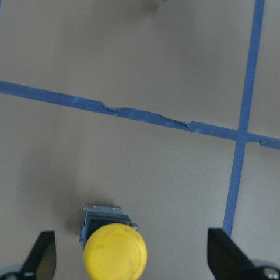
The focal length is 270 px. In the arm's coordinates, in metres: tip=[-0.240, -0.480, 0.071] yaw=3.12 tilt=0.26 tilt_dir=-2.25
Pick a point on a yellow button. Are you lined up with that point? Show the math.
Yellow button: pixel (114, 252)
Spot straight below the gripper: (128, 236)
Offset right in the picture: about -0.009 m
Offset up in the picture: about -0.009 m
Picture right, in the arm's axes = (cos(yaw), sin(yaw)) = (cos(3.12), sin(3.12)) = (-1.000, 0.022)
Picture up, in the arm's axes = (-sin(yaw), cos(yaw)) = (-0.022, -1.000)
Move = offset right * picture right + offset up * picture up = -0.009 * (-1.000, 0.022) + (-0.009) * (-0.022, -1.000) = (0.009, 0.009) m
New position = tip + move = (-0.240, -0.480) + (0.009, 0.009) = (-0.231, -0.471) m
Length of the move = sqrt(0.009^2 + 0.009^2) = 0.013 m
Lined up (within 0.02 m)? 0.013 < 0.02, so yes
